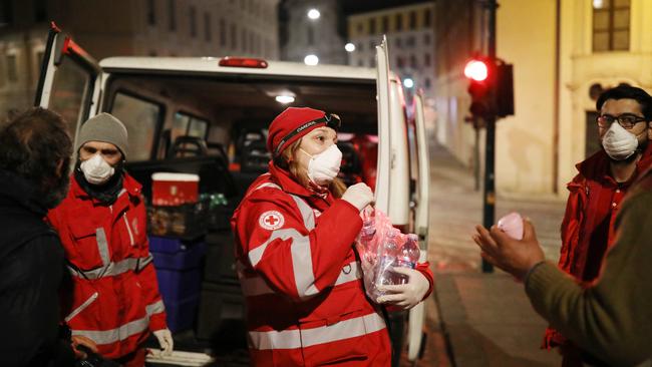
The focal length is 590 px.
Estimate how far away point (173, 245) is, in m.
3.818
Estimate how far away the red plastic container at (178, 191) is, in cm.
425.0
